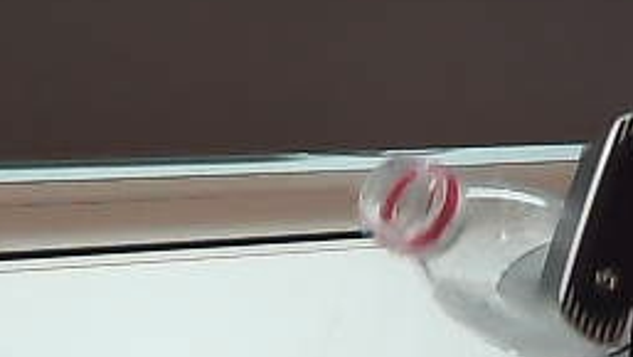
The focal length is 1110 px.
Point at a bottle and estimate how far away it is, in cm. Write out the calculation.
Position in the image: (476, 237)
Edge pixels: (468, 325), (507, 188)
Size in the image = √((507 - 468)² + (325 - 188)²) = 142 px
Actual size ≈ 5.2 cm
Distance = focal length · actual size / size in the image = 1110 · 5.2 / 142 = 40.6 cm
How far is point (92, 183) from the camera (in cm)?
91.4
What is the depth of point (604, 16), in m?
0.985
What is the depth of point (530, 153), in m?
1.105
